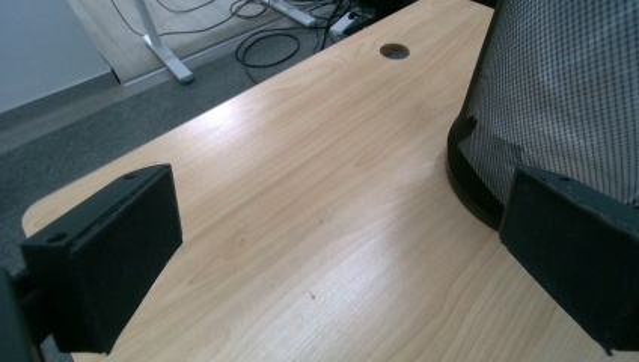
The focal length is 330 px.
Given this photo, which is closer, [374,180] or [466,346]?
[466,346]

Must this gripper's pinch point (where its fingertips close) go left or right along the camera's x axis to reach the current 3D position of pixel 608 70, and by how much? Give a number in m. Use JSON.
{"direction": "right", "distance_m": 0.176}

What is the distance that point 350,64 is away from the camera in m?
0.52

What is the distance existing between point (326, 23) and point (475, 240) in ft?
5.89

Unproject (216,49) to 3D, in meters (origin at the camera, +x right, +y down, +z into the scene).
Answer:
(-0.546, -0.699, 1.722)

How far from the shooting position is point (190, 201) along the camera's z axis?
36.8cm

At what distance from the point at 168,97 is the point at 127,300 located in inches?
63.65

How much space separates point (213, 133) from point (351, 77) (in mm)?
224

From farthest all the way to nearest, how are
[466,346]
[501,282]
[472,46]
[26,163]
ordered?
[26,163] > [472,46] > [501,282] > [466,346]

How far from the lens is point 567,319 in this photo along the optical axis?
280 millimetres

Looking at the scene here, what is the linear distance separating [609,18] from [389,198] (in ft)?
0.74

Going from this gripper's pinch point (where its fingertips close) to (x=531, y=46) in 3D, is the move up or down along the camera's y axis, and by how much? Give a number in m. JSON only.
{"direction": "up", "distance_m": 0.101}

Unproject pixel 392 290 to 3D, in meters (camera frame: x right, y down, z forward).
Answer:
(0.067, 0.100, 0.300)

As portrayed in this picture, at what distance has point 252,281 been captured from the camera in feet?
1.01

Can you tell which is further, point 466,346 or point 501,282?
point 501,282

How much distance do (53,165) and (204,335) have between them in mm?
1367

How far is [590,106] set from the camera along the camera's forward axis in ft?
0.74

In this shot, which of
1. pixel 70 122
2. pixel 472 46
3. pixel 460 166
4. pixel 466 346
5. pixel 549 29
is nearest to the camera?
pixel 549 29

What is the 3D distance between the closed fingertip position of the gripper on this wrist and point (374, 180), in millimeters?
272

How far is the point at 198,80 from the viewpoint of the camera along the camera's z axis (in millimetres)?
1564

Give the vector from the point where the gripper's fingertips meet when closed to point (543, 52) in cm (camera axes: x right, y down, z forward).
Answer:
(15.1, -9.5, 12.2)

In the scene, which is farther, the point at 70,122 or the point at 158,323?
the point at 70,122

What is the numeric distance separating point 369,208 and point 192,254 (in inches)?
7.46

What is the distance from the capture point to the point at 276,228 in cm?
34.3

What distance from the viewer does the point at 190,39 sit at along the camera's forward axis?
178.5cm

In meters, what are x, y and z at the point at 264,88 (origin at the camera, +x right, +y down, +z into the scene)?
(-0.083, -0.140, 0.492)

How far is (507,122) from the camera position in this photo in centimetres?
28.7
